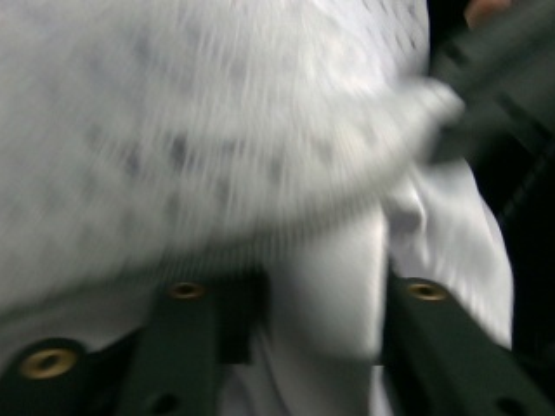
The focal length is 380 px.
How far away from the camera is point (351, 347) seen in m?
0.072

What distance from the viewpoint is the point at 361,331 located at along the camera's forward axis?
2.82 inches

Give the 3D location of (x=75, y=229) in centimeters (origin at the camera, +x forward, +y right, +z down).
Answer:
(7.2, -4.0, 0.4)

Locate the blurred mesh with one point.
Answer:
(143, 130)

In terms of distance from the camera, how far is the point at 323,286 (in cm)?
7.2

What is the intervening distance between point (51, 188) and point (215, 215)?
35mm

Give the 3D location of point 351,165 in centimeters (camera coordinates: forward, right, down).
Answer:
(7.2, 1.4, -0.8)

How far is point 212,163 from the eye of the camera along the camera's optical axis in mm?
71

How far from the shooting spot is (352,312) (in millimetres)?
72

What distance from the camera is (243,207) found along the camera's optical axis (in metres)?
0.070

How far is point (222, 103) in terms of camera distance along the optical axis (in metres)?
0.074

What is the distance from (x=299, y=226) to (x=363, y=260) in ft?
0.048

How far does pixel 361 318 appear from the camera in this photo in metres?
0.072

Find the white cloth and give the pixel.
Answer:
(328, 286)
